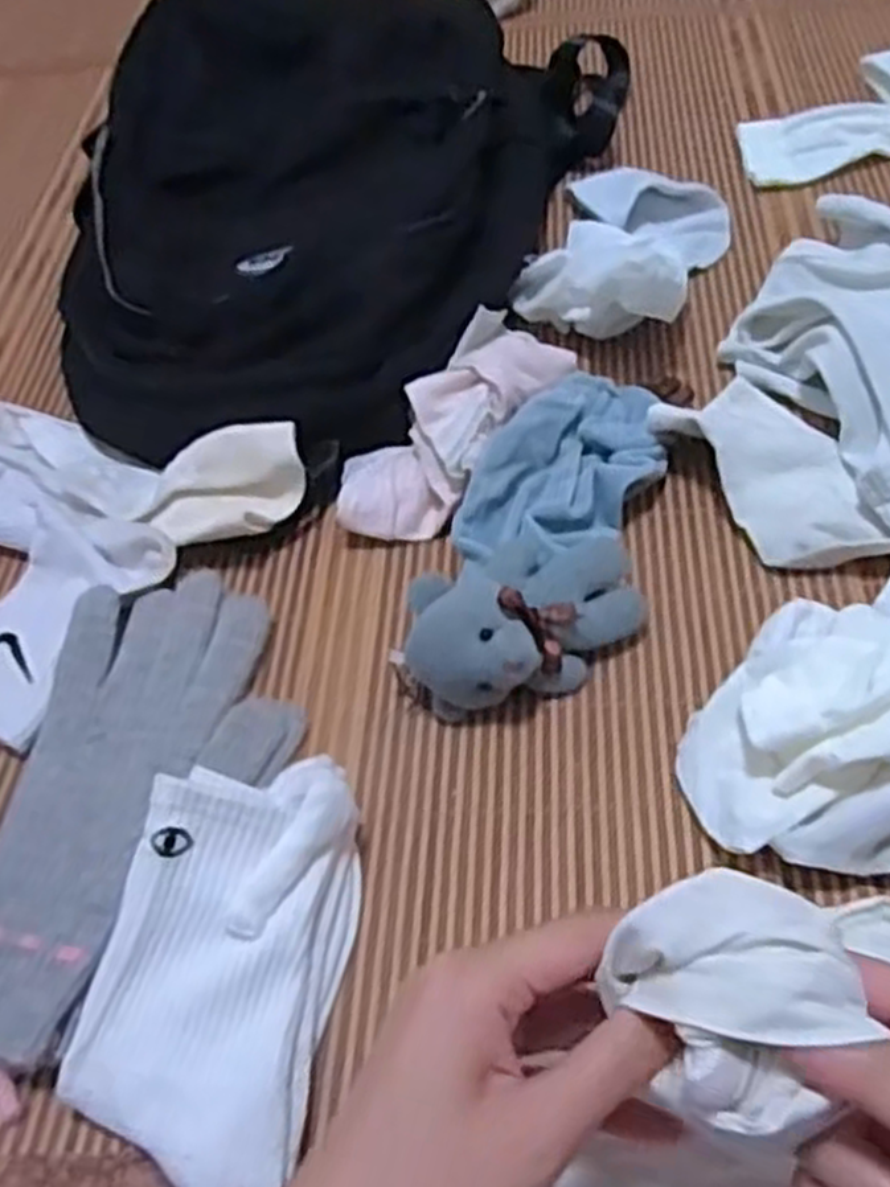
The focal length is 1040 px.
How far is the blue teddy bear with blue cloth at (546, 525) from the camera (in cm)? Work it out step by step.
Opposite edges: (564, 377), (502, 705)
Actual size ≈ 16.3 cm
Apparent size = √((564 - 502)² + (705 - 377)²) = 334 px
Depth = focal length · actual size / apparent size = 1040 · 16.3 / 334 = 50.8 cm
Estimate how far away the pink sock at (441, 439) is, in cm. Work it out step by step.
Opposite edges: (530, 333), (361, 537)
Actual size ≈ 14.0 cm
Apparent size = √((530 - 361)² + (537 - 333)²) = 265 px
Depth = focal length · actual size / apparent size = 1040 · 14.0 / 265 = 54.9 cm
